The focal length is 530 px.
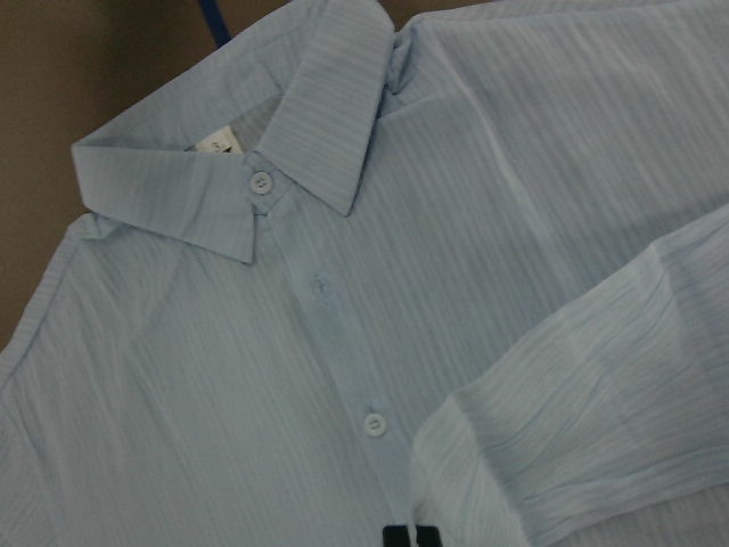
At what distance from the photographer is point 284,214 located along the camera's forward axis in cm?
29.8

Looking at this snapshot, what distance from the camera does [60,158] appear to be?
341mm

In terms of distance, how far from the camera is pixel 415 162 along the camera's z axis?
276 millimetres

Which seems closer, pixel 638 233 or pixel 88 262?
pixel 638 233

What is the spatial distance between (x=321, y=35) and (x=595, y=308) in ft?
0.647

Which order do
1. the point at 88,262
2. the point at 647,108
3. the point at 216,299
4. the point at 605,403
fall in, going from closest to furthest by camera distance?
the point at 605,403 → the point at 647,108 → the point at 216,299 → the point at 88,262

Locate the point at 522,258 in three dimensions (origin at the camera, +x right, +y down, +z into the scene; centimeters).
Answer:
(7.8, -0.7, 26.3)

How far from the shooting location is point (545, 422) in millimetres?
219

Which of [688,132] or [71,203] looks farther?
[71,203]

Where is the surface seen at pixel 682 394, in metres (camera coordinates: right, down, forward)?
(0.135, 0.053, 0.224)

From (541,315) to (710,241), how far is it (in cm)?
7.9

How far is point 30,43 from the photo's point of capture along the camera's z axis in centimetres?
34.1

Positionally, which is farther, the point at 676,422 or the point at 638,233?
the point at 638,233

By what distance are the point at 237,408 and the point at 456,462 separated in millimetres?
158

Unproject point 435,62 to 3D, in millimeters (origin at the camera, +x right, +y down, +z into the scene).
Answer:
(36, -107, 269)

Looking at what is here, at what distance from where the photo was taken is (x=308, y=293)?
29.5 centimetres

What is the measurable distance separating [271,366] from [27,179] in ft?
0.690

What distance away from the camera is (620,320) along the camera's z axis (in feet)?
0.734

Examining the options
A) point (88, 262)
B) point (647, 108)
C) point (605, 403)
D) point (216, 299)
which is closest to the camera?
point (605, 403)

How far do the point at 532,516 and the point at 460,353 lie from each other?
0.081m

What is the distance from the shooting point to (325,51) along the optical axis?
0.285 m

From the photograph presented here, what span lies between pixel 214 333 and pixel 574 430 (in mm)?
204

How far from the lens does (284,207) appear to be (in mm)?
298
